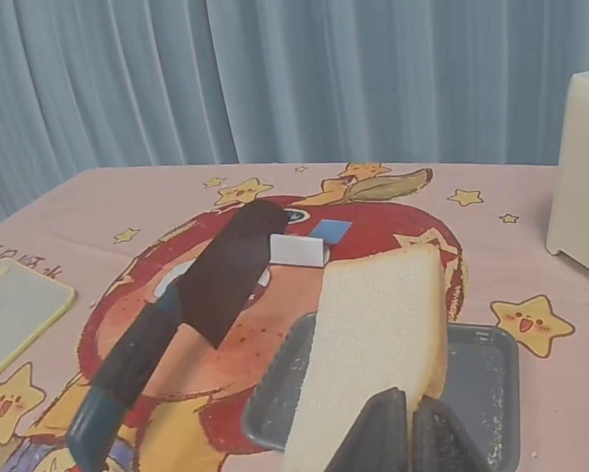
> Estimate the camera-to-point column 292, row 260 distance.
About 35.5 cm.
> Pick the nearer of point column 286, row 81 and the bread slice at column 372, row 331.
Going with the bread slice at column 372, row 331.
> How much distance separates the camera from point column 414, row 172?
I'd say 47.5 cm.
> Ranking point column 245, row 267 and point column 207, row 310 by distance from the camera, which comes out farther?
Point column 245, row 267 lies farther out.
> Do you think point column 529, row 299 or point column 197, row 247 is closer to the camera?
The closer one is point column 529, row 299.
